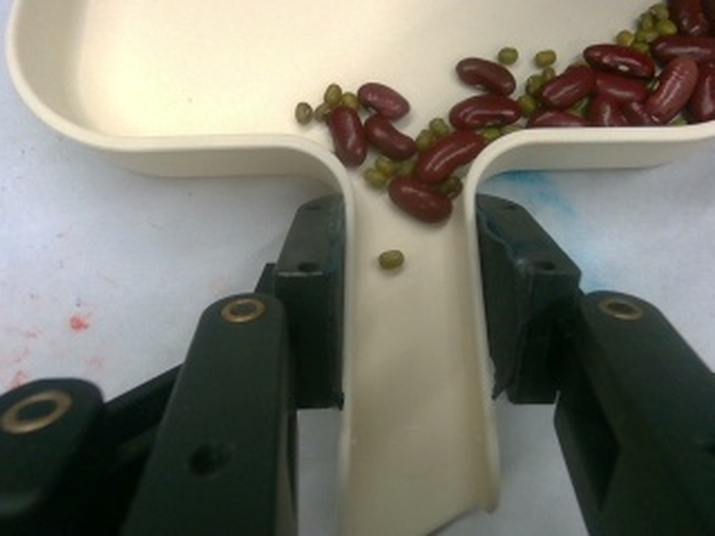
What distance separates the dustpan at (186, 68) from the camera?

Approximately 119 mm

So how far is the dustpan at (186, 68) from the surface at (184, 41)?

Approximately 9 mm

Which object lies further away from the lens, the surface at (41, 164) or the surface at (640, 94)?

The surface at (41, 164)

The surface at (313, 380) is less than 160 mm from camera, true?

Yes

